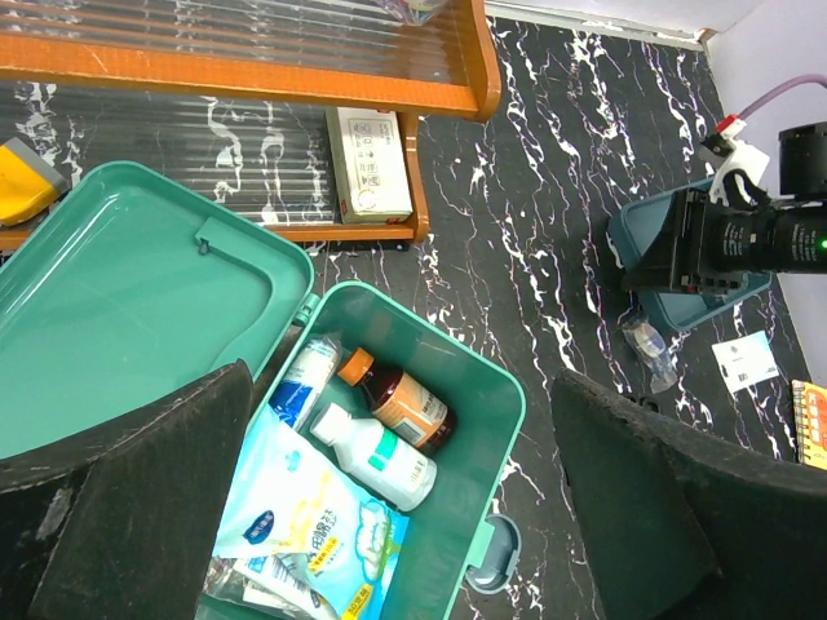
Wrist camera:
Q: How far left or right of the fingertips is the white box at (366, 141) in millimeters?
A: 34 millimeters left
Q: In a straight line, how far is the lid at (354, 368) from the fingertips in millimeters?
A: 251 millimeters
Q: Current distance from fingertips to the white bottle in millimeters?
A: 242 millimeters
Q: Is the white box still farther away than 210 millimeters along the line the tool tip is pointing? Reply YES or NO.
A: YES
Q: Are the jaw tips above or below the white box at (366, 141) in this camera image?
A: below
